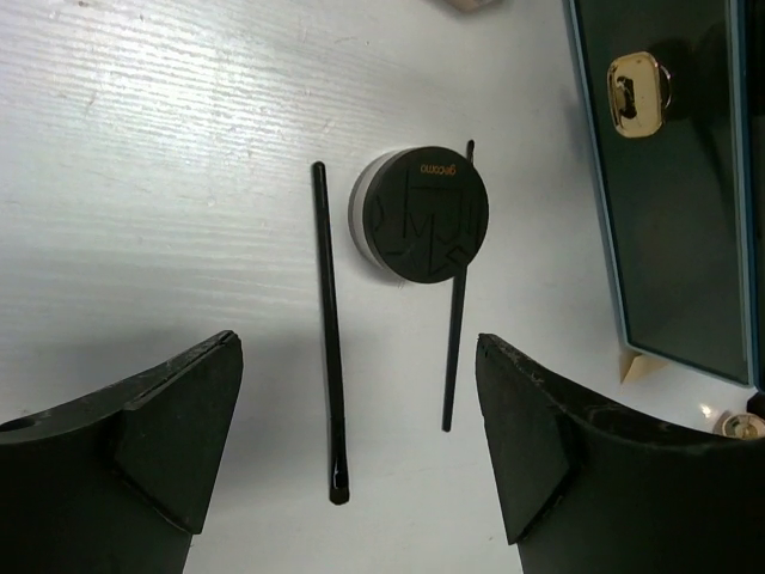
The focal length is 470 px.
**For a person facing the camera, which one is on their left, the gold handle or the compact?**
the gold handle

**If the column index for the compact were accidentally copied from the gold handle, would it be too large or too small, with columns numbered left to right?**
too large

